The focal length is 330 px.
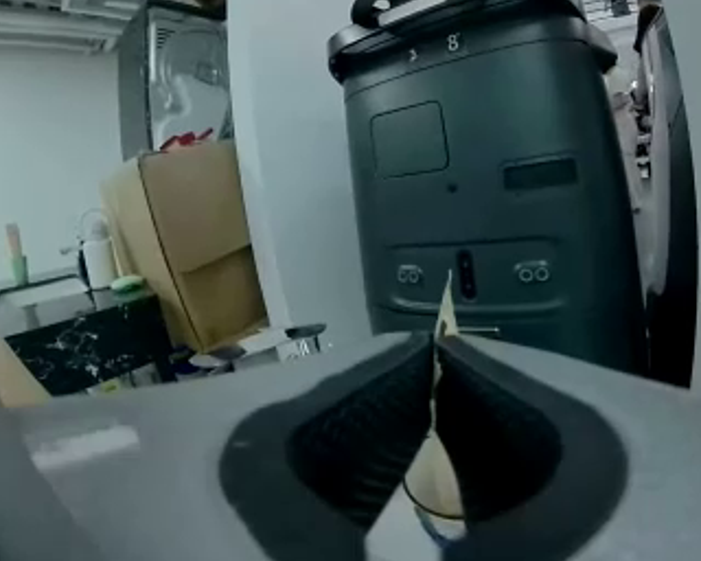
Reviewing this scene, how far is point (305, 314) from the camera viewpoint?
0.853 meters

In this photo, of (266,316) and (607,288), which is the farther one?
(266,316)

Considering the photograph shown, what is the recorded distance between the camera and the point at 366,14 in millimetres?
419

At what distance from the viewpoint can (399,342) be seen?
0.380 feet

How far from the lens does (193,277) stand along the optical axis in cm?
77.0

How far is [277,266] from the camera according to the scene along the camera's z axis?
0.788 meters

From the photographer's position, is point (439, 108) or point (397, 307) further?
point (397, 307)

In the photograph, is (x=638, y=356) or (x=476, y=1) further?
(x=638, y=356)

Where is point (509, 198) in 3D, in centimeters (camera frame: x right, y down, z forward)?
(25.3, -12.2, 47.7)

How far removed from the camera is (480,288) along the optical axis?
0.563m

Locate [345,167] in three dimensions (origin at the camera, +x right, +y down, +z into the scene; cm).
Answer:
(-2.3, -31.3, 90.5)

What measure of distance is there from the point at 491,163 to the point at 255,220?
0.558m

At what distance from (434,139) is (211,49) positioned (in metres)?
1.487

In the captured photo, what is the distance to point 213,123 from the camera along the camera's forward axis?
4.722ft

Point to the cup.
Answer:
(428, 489)

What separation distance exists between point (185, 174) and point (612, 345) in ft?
3.010

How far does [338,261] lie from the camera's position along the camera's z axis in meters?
0.919

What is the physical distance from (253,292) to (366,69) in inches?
24.09
